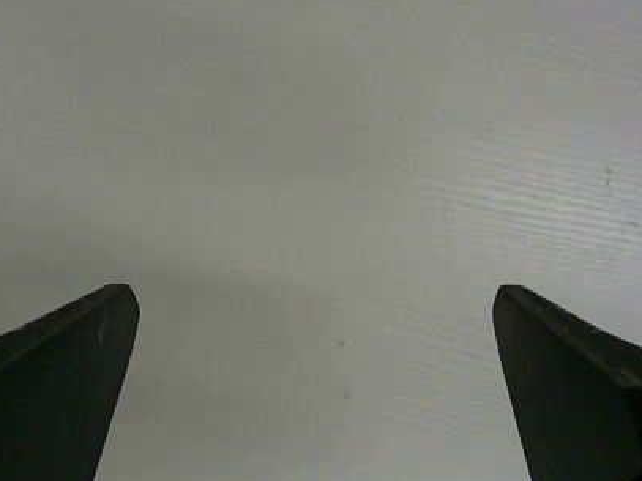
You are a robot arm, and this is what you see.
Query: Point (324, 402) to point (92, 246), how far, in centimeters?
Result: 12.7 centimeters
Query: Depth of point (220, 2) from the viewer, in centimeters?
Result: 27.9 centimeters
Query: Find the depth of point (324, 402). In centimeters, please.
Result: 28.1 centimeters
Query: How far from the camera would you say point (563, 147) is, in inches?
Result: 11.0 inches
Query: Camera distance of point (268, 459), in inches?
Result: 11.1 inches
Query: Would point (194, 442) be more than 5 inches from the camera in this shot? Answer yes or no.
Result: Yes
